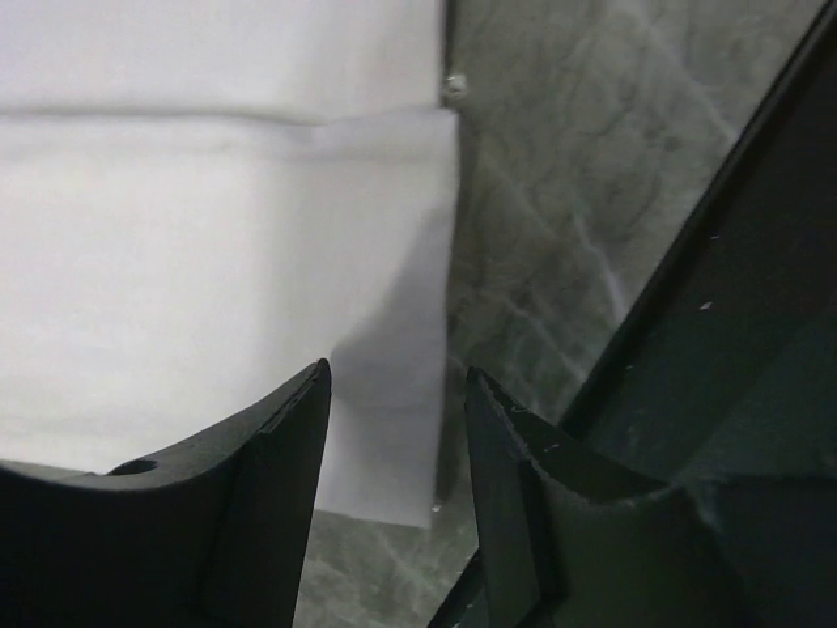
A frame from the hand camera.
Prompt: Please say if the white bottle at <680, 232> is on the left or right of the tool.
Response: This photo doesn't show any white bottle.

